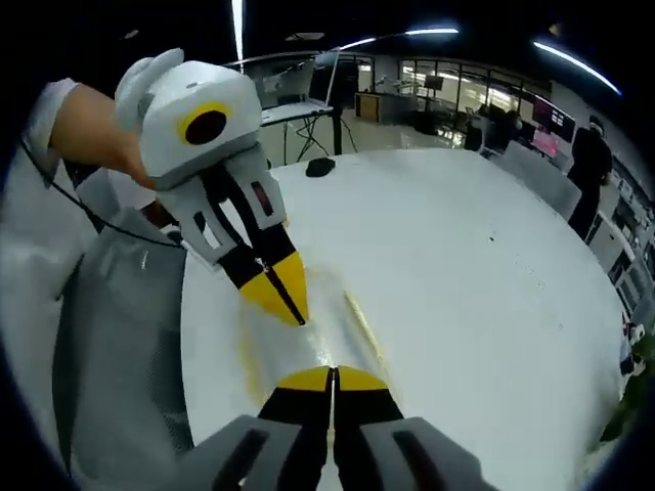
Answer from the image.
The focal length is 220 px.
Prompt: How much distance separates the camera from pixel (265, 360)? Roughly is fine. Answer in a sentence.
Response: The range from the camera to pixel (265, 360) is 9 in.

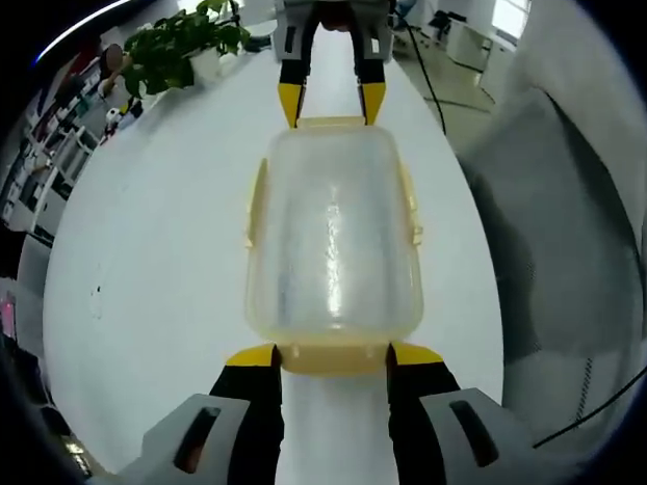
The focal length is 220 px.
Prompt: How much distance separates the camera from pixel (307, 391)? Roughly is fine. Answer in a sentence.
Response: The range from the camera to pixel (307, 391) is 7 in.

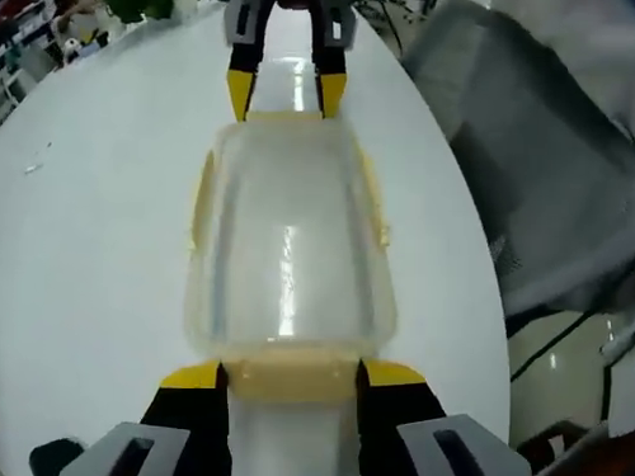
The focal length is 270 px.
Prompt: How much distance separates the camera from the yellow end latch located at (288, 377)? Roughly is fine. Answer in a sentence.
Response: The range from the camera to the yellow end latch located at (288, 377) is 4 in.

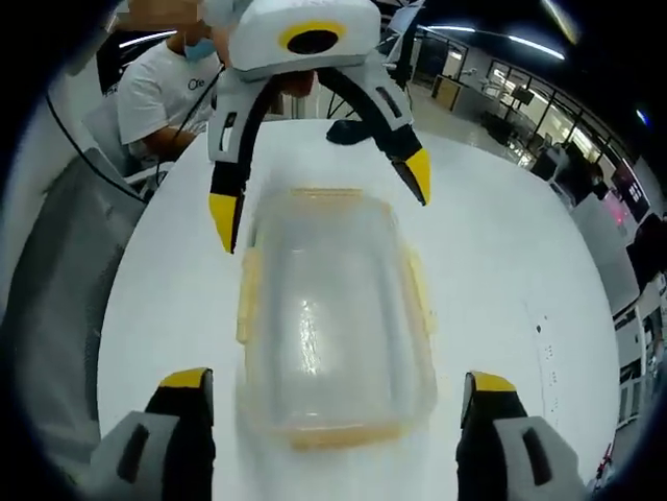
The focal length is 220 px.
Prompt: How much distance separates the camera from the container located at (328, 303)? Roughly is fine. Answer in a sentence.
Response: The range from the camera to the container located at (328, 303) is 8 in.

